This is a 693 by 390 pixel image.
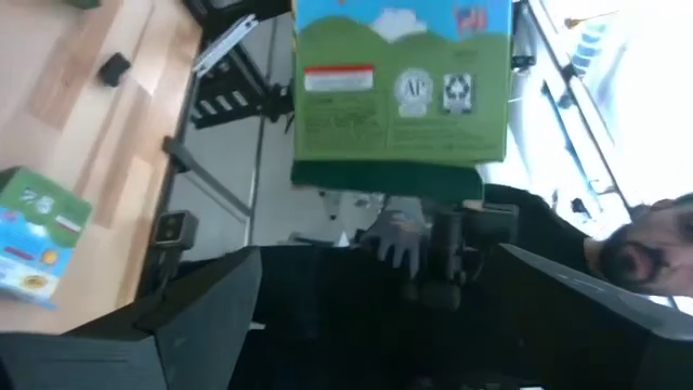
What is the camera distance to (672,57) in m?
2.650

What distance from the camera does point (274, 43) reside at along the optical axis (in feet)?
10.899

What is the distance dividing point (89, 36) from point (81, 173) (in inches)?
7.07

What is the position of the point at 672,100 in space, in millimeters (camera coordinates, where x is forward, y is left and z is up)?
(2630, -2454, 743)

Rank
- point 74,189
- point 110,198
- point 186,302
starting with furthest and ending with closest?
point 110,198 > point 74,189 > point 186,302

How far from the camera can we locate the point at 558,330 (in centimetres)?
7.9

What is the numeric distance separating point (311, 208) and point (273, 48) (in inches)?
61.58

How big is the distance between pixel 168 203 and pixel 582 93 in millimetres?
3044

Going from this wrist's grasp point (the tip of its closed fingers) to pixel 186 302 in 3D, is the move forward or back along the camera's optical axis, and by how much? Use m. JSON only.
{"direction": "back", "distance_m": 0.042}

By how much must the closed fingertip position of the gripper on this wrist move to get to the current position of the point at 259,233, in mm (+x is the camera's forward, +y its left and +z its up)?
(2305, 626, -222)

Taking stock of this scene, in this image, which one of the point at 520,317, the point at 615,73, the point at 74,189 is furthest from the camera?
the point at 615,73

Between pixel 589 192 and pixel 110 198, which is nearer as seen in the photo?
pixel 110 198

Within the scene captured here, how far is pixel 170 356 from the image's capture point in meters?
0.062

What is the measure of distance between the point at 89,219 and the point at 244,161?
6.797 feet

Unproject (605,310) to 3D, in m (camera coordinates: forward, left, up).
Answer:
(0.066, -0.049, -0.021)

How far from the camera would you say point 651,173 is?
278.3 cm

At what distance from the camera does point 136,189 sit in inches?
18.02

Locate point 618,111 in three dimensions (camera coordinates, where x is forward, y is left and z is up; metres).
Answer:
(3.178, -2.473, 0.800)

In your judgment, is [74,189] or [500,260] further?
[74,189]

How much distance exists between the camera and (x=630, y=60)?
9.992 feet

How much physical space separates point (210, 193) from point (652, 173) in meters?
3.300

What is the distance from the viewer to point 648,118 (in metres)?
2.857

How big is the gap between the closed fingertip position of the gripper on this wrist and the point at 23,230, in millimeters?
345

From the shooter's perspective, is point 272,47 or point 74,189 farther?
point 272,47

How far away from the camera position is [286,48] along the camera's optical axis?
11.420 feet

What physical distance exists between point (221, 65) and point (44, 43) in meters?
0.402

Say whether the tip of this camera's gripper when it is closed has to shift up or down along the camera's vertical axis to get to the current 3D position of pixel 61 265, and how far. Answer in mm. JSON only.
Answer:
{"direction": "down", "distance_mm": 44}
